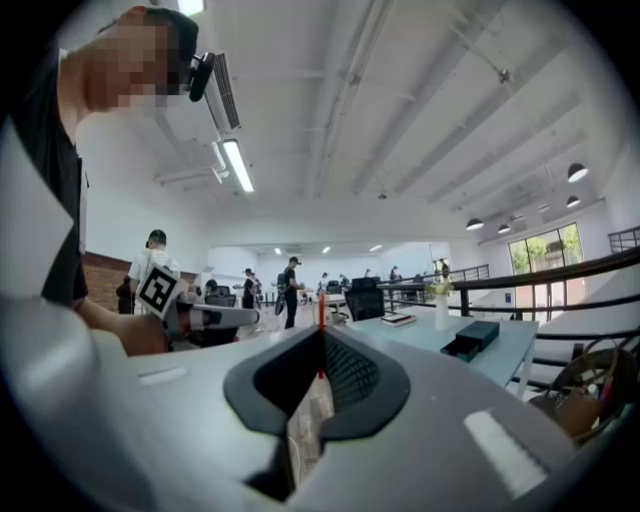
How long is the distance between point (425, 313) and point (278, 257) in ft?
15.532

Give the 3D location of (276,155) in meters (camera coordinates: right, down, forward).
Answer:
(-0.838, -1.920, 2.533)

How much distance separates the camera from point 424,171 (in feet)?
10.285

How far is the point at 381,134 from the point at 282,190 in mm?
2609

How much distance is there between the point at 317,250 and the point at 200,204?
3.751m

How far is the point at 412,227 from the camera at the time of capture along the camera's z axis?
4.327 metres

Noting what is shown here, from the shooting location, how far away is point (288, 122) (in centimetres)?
188.4

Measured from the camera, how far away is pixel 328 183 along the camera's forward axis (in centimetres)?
367.7

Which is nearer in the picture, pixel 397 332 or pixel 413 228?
pixel 397 332

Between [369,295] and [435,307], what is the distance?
2.574 ft

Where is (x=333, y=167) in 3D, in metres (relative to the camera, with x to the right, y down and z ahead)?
(0.288, -1.999, 3.121)

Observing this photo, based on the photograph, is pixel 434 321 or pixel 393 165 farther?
pixel 393 165

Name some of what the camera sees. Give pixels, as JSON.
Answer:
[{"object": "dark box", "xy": [473, 339]}]

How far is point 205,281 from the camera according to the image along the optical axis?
328.1 cm

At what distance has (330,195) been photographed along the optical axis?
13.220ft

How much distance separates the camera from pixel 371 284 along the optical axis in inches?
74.69

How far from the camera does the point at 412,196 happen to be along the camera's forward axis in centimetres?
444.6

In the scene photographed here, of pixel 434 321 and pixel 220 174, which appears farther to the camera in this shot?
pixel 220 174
